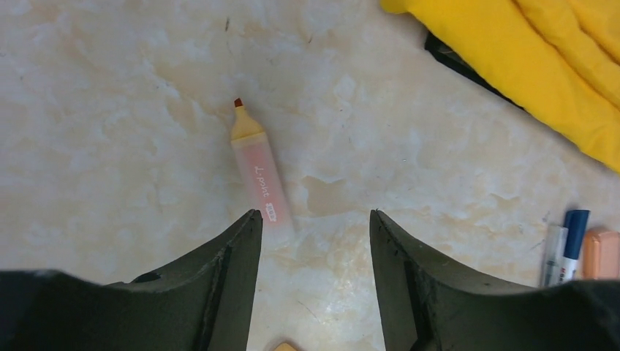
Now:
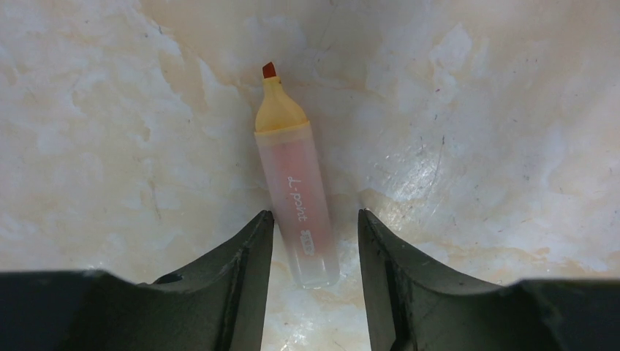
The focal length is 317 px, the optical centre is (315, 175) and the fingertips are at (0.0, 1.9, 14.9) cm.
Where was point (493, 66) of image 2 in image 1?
[369, 95]
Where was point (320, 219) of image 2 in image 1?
[279, 195]
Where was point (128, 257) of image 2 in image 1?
[133, 248]
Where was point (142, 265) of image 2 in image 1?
[145, 253]
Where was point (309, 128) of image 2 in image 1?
[265, 136]
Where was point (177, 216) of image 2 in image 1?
[174, 209]
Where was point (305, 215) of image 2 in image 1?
[268, 192]
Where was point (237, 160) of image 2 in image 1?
[218, 164]
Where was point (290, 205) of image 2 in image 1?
[257, 185]
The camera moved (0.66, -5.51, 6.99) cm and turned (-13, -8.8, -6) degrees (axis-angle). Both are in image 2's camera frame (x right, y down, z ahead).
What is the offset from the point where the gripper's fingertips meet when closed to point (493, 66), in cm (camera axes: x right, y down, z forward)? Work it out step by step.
Match in image 1: (369, 95)
Lens distortion: small
Without the rotation = (369, 95) rotated by (13, 8.8, 6) degrees = (442, 17)
Shift in x = 442 − 493 = -51 px
Pixels from centre = 442 − 315 = 127 px
Depth = (focal length × move right − pixels from centre × move ahead) / shift = (317 × 0.66 − 127 × 6.99) / (-51) = (209.22 − 887.73) / (-51) = -678.51 / (-51) = 13.3 cm
Right of the camera = (x − centre x) × depth / focal length = (493 − 315) × 13.3 / 317 = 7.5 cm
Down from the camera = (y − centre y) × depth / focal length = (66 − 175) × 13.3 / 317 = -4.6 cm
Offset = (right, down, depth) − fingertips = (7.5, -4.6, 13.3) − (0.0, 1.9, 14.9) = (7.5, -6.5, -1.6) cm
Between the fingers? no
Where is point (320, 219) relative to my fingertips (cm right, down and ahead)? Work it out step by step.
Match in image 1: (279, 195)
Lens distortion: small
Without the rotation = (279, 195) rotated by (13, 8.8, 6) degrees = (330, 121)
Shift in y = 121 − 219 = -98 px
Pixels from centre = 121 − 175 = -54 px
Depth = (focal length × move down − pixels from centre × move ahead) / shift = (317 × (-5.51) − (-54) × 6.99) / (-98) = (-1746.67 − (-377.46)) / (-98) = -1369.21 / (-98) = 14.0 cm
Right of the camera = (x − centre x) × depth / focal length = (320 − 315) × 14.0 / 317 = 0.2 cm
Down from the camera = (y − centre y) × depth / focal length = (219 − 175) × 14.0 / 317 = 1.9 cm
Offset = (right, down, depth) − fingertips = (0.2, 1.9, 14.0) − (0.0, 1.9, 14.9) = (0.2, 0.0, -0.9) cm
Between the fingers? yes
